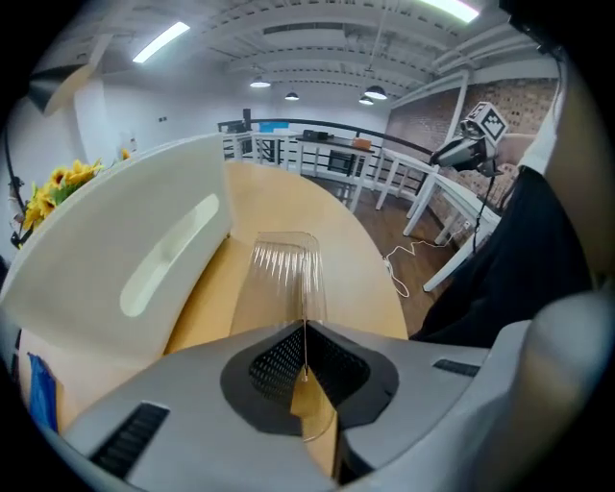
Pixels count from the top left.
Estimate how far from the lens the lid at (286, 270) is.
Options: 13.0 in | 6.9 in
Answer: 6.9 in
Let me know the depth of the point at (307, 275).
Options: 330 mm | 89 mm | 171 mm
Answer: 171 mm
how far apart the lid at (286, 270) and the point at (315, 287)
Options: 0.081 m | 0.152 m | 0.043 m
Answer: 0.043 m
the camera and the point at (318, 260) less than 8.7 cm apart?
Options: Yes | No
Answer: No
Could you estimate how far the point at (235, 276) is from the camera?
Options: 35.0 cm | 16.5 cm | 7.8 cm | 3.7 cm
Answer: 16.5 cm
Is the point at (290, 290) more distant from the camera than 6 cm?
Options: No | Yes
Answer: Yes
